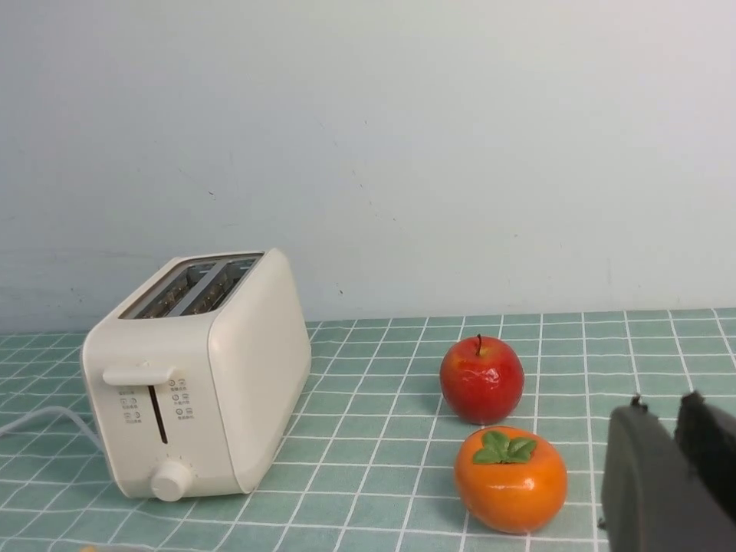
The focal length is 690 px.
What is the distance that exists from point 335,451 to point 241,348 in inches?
6.16

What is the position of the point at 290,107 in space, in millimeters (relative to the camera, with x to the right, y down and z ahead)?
(-93, -202, 843)

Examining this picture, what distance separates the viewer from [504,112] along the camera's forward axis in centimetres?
78.3

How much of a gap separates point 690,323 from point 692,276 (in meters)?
0.061

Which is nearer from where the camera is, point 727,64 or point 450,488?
point 450,488

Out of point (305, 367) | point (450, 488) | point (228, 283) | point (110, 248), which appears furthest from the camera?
point (110, 248)

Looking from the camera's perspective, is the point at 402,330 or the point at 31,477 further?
the point at 402,330

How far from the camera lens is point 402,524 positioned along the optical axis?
550 mm

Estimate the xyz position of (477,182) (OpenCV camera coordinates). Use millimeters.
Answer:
(130, -111, 824)

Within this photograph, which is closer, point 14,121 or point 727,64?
point 727,64

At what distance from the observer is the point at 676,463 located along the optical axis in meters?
0.090

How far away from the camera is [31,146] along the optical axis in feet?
3.150

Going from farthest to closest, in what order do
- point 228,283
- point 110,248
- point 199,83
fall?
point 110,248
point 199,83
point 228,283

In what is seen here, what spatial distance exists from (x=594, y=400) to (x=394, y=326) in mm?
301

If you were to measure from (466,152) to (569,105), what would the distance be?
0.124 meters

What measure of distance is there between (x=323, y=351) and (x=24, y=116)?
1.666 ft

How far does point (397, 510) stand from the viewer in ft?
1.862

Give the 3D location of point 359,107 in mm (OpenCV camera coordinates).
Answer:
(-10, -198, 821)

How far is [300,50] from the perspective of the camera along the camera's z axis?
811 millimetres

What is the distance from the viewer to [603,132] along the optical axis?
767 mm

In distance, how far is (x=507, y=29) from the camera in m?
0.746

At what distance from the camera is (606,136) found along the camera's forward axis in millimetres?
768

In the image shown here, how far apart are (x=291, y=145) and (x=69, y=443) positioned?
422 mm
